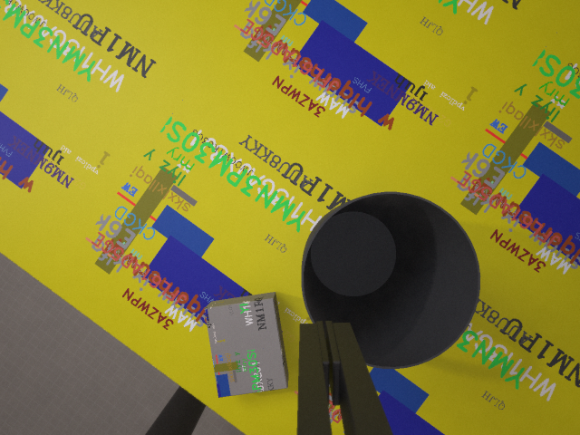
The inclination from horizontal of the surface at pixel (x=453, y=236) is 90°.
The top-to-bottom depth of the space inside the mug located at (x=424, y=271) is 4.2 inches.
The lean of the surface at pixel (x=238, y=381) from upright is 90°.
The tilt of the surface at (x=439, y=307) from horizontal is 89°.
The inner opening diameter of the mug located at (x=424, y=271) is 3.3 inches.
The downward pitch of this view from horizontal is 88°.
